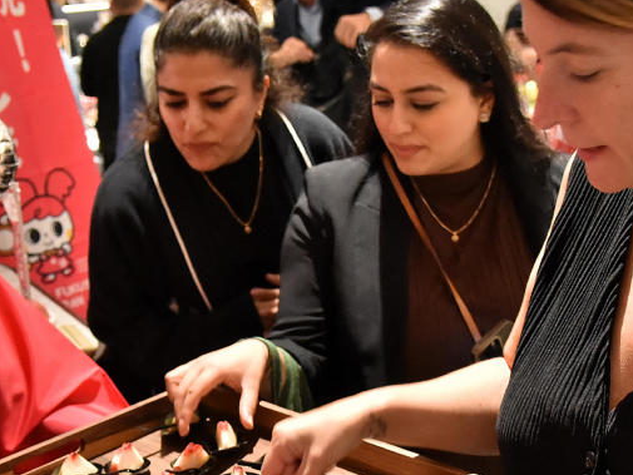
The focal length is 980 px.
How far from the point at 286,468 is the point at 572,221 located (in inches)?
18.9

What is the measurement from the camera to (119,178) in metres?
2.27

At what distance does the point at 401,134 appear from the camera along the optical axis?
1.91 meters

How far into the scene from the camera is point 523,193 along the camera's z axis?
195 cm

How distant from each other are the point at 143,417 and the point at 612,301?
800mm

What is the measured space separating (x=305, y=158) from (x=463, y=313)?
0.69 metres

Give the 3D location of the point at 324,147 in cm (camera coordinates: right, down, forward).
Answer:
(2, -22, 244)

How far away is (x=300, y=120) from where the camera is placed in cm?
245

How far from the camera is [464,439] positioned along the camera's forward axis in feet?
4.51

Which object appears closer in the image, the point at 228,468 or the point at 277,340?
the point at 228,468

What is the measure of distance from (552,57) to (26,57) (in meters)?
2.61

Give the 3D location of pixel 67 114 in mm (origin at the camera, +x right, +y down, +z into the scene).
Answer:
(-883, -436, 3416)

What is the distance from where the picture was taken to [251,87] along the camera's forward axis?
2268mm

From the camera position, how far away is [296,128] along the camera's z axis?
2421mm

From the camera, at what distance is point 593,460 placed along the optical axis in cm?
106

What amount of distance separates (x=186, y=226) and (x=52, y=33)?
1.49 metres

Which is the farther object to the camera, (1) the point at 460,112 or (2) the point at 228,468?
(1) the point at 460,112

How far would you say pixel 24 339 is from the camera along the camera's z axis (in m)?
1.78

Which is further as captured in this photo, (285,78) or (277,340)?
(285,78)

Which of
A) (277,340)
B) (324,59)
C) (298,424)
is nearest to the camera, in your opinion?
(298,424)

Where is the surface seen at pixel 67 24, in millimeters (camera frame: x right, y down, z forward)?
(-2386, -2040, 9257)

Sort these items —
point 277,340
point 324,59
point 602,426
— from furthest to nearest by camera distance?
point 324,59
point 277,340
point 602,426

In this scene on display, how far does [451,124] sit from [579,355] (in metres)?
0.87
